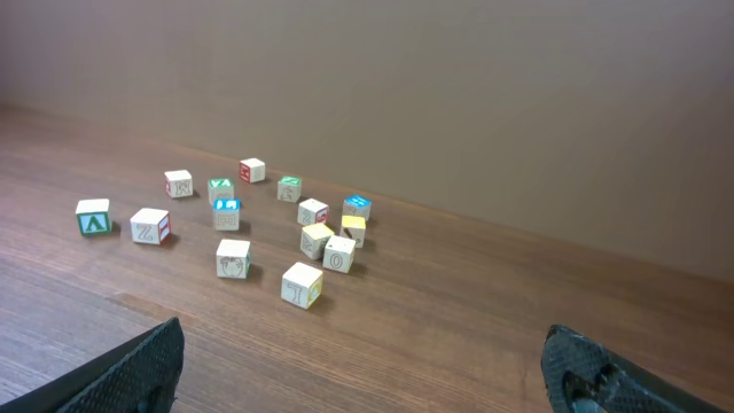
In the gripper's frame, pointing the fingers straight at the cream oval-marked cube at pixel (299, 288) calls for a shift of 6.3 cm to the left and 15.0 cm down.
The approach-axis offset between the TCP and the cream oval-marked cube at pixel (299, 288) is 22.0 cm.
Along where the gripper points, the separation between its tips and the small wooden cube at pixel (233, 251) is 25.8 cm.
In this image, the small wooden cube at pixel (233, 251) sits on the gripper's left.
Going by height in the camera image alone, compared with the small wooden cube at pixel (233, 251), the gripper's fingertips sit lower.
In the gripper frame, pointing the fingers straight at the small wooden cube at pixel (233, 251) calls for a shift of 13.7 cm to the left and 13.2 cm down.
